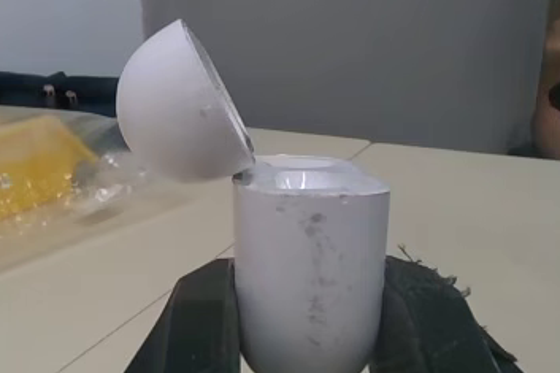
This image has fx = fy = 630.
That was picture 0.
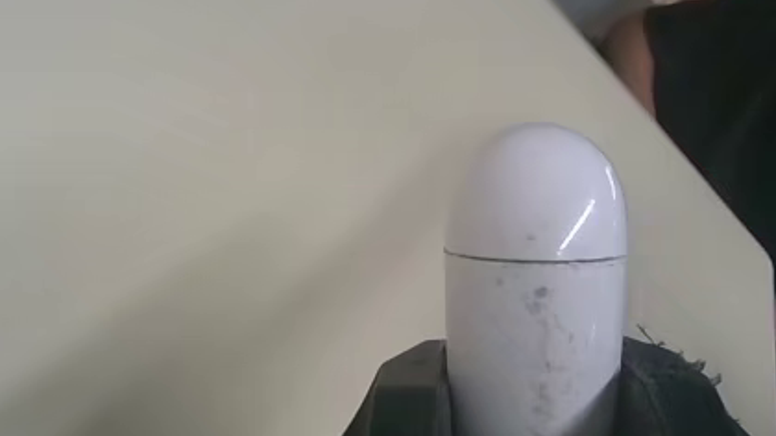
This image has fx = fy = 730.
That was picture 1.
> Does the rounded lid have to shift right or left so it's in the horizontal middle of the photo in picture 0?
Right.
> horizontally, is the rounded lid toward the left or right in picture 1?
Right.
